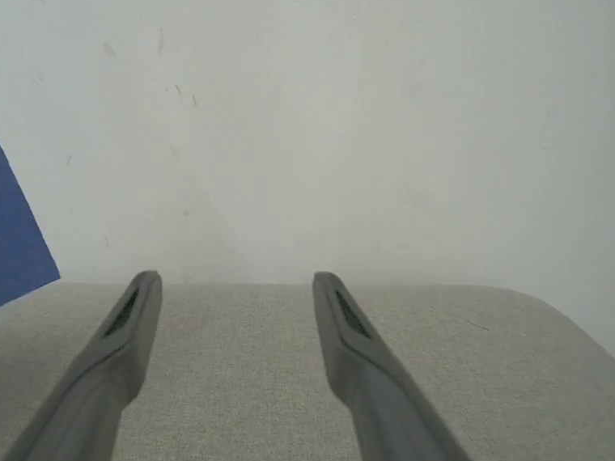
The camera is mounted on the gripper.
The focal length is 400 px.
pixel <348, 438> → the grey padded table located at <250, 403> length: 0.075 m
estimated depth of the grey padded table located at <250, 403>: 0.302 m
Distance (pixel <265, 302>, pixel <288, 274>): 0.180 m
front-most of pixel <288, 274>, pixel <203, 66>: pixel <203, 66>
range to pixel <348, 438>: 0.285 m
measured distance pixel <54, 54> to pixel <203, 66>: 0.186 m
